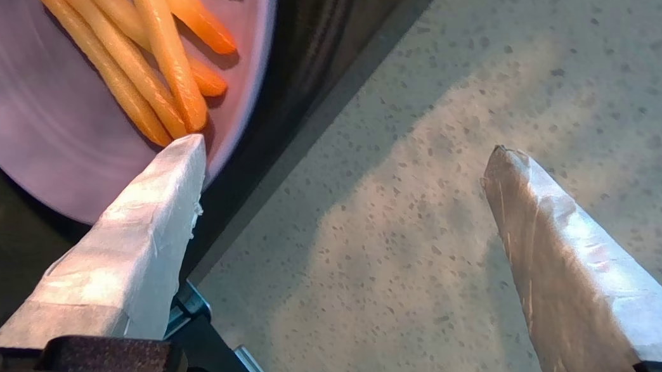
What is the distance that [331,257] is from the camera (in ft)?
0.703

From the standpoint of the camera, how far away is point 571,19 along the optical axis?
13.7cm

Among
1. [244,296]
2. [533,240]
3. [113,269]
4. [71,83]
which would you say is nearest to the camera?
[113,269]

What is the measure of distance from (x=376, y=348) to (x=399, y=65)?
0.146 metres

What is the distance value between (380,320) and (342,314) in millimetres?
22

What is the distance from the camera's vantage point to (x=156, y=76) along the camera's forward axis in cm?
14.1

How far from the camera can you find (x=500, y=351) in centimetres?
18.9

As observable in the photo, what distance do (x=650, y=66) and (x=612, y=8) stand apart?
2.2 cm

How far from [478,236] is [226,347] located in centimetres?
16.4

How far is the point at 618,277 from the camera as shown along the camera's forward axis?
8.0 centimetres

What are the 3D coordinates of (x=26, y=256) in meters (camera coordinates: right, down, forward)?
(-0.175, 0.041, 0.224)

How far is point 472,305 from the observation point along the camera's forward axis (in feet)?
0.617

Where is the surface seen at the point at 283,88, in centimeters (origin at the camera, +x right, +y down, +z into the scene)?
(-1.6, -3.2, 13.4)

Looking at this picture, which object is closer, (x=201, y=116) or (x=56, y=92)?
(x=201, y=116)

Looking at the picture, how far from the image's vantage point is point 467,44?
155 mm

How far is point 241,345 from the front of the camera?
271 millimetres

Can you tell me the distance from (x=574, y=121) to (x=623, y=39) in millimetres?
29

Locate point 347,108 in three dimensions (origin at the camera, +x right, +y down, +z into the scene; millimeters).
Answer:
(7, -35, 184)

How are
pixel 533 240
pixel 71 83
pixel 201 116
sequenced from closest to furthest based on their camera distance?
pixel 533 240
pixel 201 116
pixel 71 83

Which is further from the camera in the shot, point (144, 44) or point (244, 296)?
point (244, 296)

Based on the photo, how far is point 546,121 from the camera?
0.151m

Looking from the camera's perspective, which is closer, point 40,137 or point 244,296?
point 40,137

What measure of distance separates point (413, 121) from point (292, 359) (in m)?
0.167
